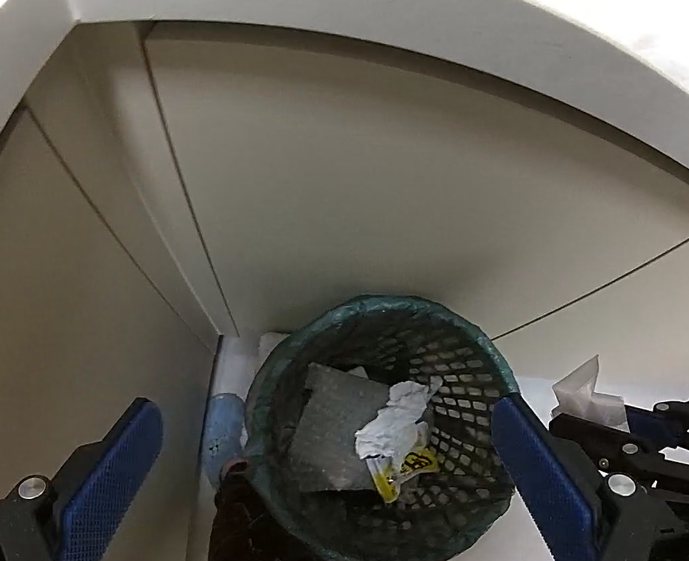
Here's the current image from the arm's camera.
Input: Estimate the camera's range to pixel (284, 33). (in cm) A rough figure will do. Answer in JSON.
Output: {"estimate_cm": 15}
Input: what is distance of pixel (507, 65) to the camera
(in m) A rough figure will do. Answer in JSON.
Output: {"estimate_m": 0.13}
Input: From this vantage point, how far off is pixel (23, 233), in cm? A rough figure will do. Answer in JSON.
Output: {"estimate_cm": 15}
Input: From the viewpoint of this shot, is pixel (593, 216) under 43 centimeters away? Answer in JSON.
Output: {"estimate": true}
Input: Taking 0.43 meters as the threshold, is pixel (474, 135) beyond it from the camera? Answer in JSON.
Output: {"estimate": false}
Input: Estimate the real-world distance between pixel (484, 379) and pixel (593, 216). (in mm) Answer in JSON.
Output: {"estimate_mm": 239}
